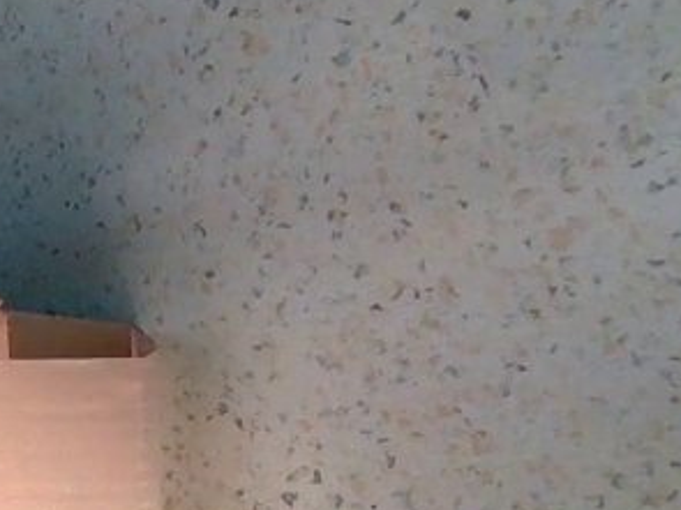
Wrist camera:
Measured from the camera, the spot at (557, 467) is 0.163 m away.
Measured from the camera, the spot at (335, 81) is 0.190 m away.
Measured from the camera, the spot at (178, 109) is 0.216 m away.
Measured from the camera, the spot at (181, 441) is 0.219 m away.
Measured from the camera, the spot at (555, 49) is 0.163 m away.
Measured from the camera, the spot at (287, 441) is 0.199 m away.
